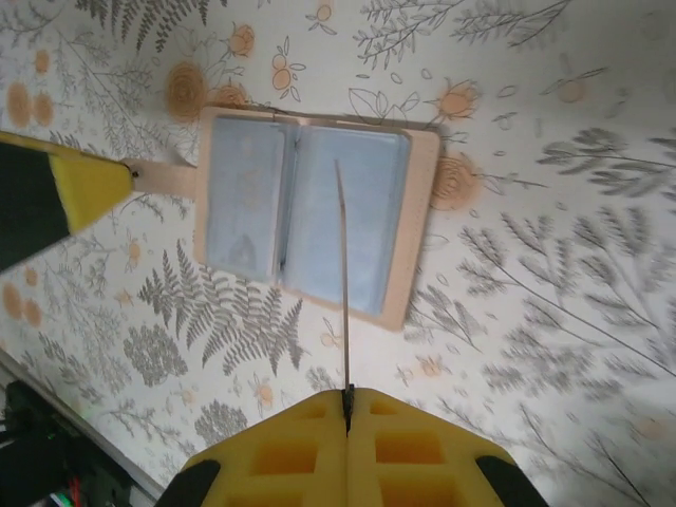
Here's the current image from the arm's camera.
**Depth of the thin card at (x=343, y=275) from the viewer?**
22.8 centimetres.

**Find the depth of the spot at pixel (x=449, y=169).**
20.3 centimetres.

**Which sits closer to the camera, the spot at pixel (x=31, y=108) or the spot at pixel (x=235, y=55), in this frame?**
The spot at pixel (x=235, y=55).

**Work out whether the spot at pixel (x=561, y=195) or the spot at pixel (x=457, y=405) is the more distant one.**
The spot at pixel (x=457, y=405).

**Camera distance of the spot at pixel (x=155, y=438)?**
34.7 centimetres.

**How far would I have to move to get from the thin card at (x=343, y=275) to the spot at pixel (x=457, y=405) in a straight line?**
9.2 centimetres.

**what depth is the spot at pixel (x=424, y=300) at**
21.8 centimetres.

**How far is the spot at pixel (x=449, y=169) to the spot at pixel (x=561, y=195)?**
5.2 centimetres.

